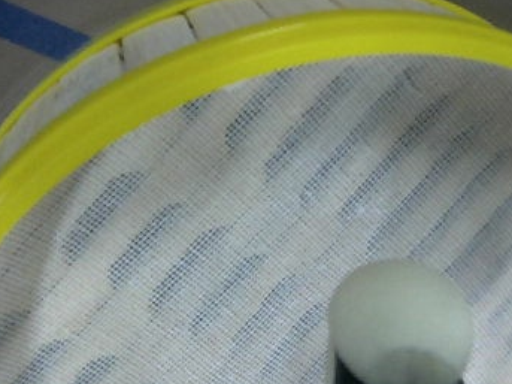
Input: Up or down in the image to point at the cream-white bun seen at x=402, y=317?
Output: up
